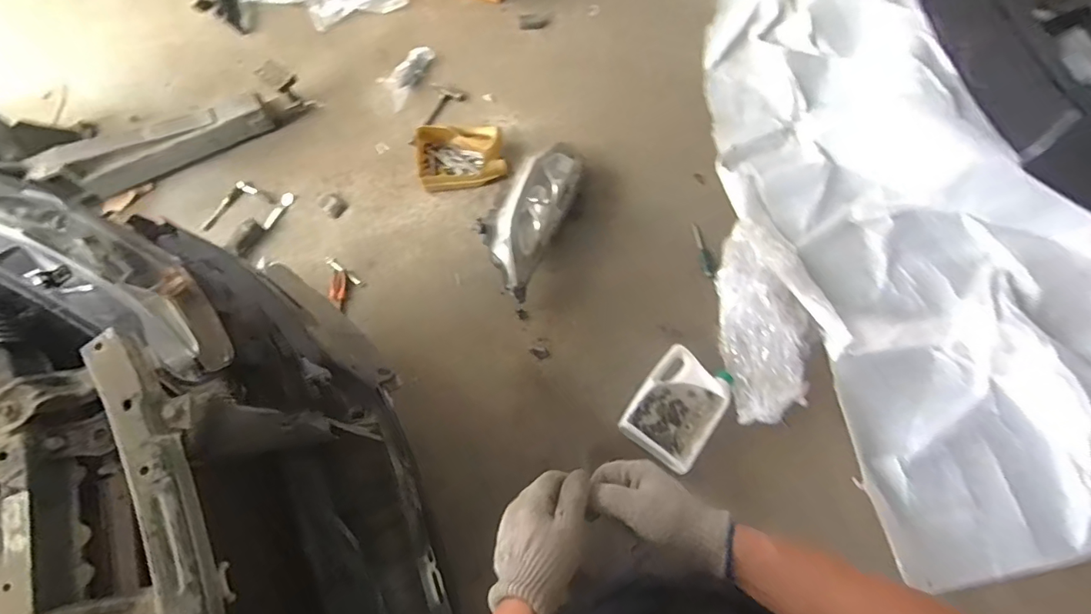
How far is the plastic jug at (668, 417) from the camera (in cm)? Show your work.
Edges: (725, 372), (665, 467)
Real span parallel to the image plane ≈ 31.1 cm
Span in the image = sqrt((725 - 665)^2 + (467 - 372)^2) = 112 px
Focal length ≈ 490 px
Depth = focal length * real span / span in the image = 490 * 31.1 / 112 = 136.1 cm
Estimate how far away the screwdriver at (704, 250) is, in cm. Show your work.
Edges: (696, 224), (710, 279)
Real span parallel to the image plane ≈ 17.7 cm
Span in the image = sqrt((710 - 696)^2 + (279 - 224)^2) = 57 px
Depth = focal length * real span / span in the image = 490 * 17.7 / 57 = 152.2 cm
